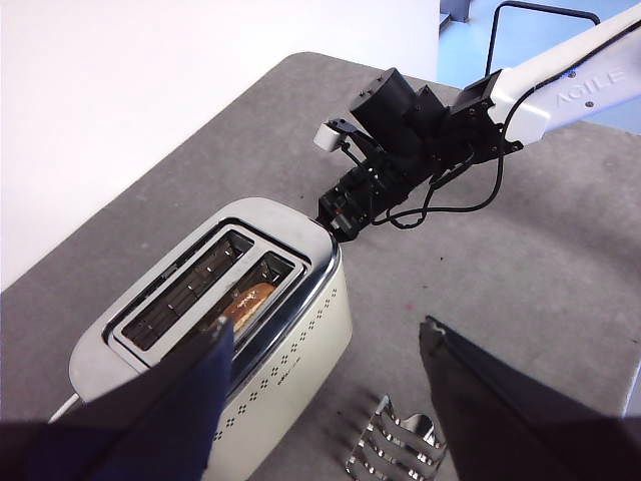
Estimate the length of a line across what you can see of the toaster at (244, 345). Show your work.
Physical span ~ 21.7 cm
Edges: (147, 271), (312, 397)
Span in pixels = sqrt((312 - 147)**2 + (397 - 271)**2) = 208 px
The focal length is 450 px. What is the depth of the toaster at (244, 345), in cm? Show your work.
Distance from the camera = focal length * physical span / span in pixels = 450 * 21.7 / 208 = 46.9 cm
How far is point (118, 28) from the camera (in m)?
0.676
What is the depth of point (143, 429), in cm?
7.8
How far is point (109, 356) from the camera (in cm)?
39.2
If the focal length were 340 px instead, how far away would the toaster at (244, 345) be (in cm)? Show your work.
Distance from the camera = focal length * physical span / span in pixels = 340 * 21.7 / 208 = 35.5 cm
